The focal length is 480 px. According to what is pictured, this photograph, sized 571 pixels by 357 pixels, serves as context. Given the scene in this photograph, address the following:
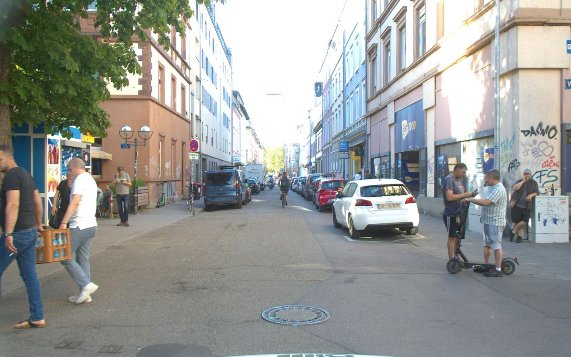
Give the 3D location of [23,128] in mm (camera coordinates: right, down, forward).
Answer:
(-7365, -1251, 13254)

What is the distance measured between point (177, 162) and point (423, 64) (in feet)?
52.5

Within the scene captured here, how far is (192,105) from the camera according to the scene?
34.6 meters

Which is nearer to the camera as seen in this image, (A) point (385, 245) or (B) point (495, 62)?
(A) point (385, 245)

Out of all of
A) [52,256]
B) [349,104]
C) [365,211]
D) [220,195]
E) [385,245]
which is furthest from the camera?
[349,104]

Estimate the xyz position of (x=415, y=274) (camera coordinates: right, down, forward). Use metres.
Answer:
(2.02, 1.52, 7.76)

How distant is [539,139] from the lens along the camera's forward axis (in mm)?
11542

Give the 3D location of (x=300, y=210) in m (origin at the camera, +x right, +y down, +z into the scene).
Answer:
(0.45, 1.50, 21.43)

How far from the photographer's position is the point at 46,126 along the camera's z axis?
12984 mm

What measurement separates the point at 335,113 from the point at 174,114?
23383 millimetres

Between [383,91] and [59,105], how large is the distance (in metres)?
17.9

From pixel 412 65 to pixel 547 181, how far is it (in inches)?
384

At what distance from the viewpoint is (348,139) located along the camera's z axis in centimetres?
3727

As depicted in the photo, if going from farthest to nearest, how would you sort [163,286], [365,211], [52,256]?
[365,211]
[163,286]
[52,256]

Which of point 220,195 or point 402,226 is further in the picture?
point 220,195

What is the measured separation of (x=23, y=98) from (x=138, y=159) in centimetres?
1264

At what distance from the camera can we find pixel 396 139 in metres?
22.8

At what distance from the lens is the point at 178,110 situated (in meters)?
29.4

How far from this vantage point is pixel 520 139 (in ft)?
38.0

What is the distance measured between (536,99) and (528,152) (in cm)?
123

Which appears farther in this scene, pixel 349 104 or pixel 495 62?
pixel 349 104

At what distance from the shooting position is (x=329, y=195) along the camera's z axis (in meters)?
22.5

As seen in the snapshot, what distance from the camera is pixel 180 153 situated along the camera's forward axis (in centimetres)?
2981
